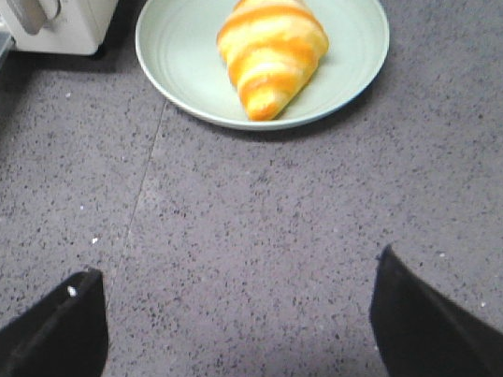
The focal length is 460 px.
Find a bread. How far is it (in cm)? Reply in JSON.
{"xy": [272, 41], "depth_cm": 32.6}
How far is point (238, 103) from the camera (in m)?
0.351
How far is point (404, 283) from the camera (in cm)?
9.9
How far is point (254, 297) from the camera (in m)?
0.277
